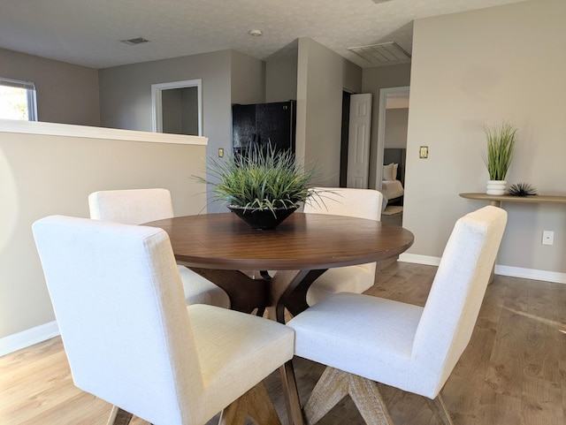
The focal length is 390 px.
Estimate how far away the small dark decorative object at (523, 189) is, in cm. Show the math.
Opposite edges: (507, 190), (536, 190)
Real size ≈ 24.1 cm
Size in the image = 536 - 507 = 29 px
Depth = focal length * real size / size in the image = 390 * 24.1 / 29 = 324.1 cm
